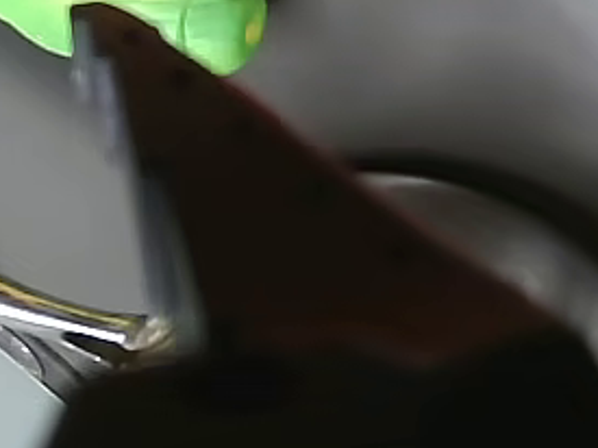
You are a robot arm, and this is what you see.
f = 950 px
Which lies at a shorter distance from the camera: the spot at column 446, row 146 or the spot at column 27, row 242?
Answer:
Of the spot at column 446, row 146 and the spot at column 27, row 242, the one in front from the camera's view is the spot at column 446, row 146.
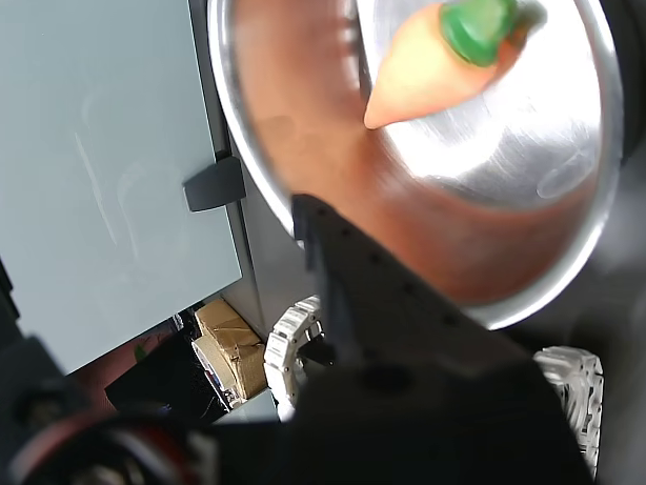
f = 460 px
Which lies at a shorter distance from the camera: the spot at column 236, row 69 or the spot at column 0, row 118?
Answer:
Of the spot at column 236, row 69 and the spot at column 0, row 118, the one in front from the camera's view is the spot at column 236, row 69.
